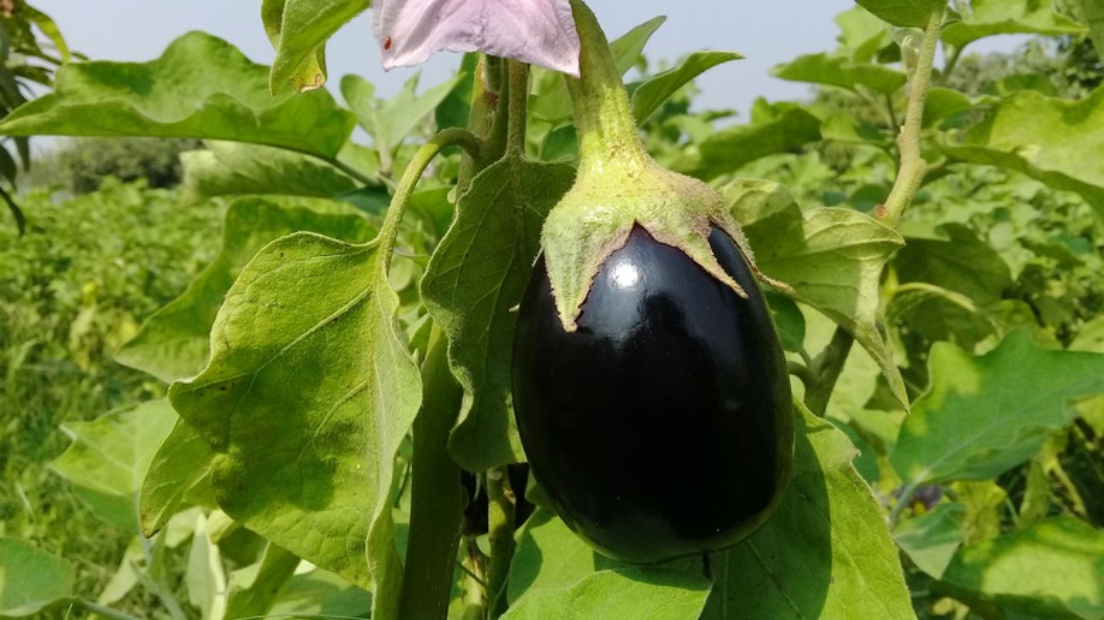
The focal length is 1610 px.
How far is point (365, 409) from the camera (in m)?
0.539
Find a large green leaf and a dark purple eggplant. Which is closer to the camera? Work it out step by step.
Large green leaf: pixel (490, 296), depth ≈ 55.9 cm
Dark purple eggplant: pixel (657, 402), depth ≈ 49.4 cm
Comparison: 49.4 < 55.9
Closer: dark purple eggplant
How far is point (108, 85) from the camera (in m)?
0.734
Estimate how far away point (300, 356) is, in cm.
53.6
